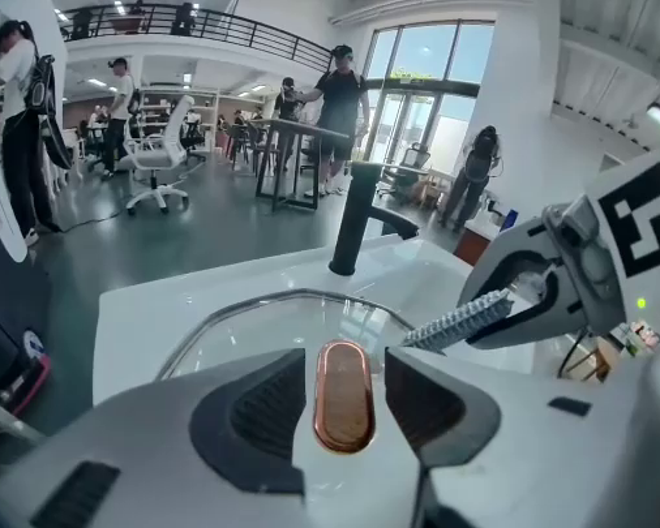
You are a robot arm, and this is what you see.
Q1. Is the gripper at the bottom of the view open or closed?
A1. The gripper looks partly open, with a gap between its two dark fingertips.

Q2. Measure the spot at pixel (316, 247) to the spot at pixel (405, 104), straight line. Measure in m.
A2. ~4.28 meters

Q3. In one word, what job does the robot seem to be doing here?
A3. Cleaning

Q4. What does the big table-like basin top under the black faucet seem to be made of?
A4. Glossy white ceramic

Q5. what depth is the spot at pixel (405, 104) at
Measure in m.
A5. Somewhere near 3.33 meters.

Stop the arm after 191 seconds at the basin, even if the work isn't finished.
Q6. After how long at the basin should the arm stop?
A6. 191 seconds

